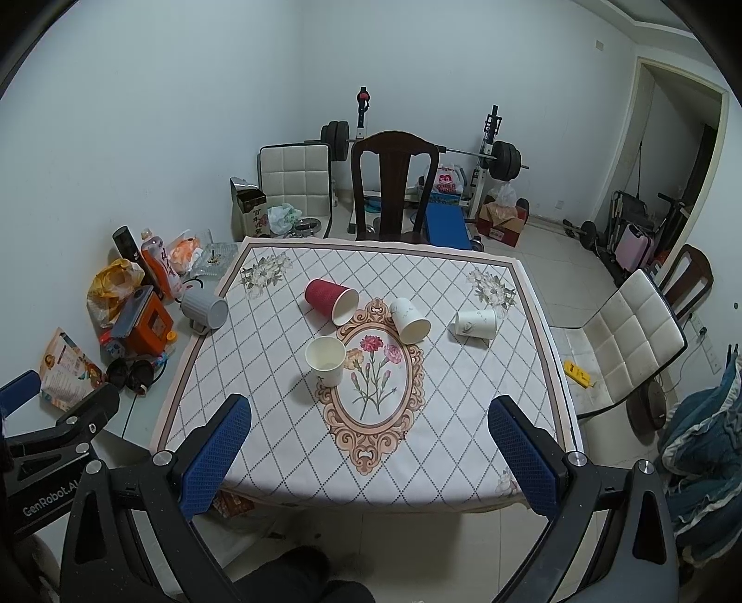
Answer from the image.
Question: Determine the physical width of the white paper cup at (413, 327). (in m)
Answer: approximately 0.061 m

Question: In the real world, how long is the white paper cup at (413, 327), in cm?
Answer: approximately 10.5 cm

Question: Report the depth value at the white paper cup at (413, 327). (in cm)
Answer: approximately 60.4 cm

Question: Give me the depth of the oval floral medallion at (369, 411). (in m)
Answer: approximately 0.533 m

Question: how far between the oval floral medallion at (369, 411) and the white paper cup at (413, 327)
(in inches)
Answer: approximately 7.8 in

